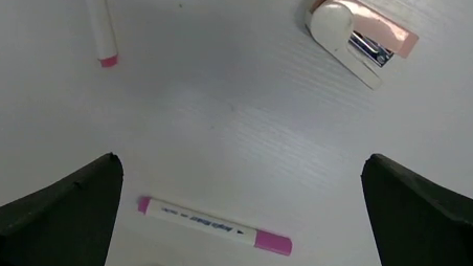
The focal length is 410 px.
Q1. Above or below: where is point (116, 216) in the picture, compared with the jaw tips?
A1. In the picture, point (116, 216) is below the jaw tips.

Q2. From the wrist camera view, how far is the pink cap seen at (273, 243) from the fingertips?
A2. Around 19 centimeters, I'd say.

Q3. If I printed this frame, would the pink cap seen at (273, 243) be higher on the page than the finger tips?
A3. No.

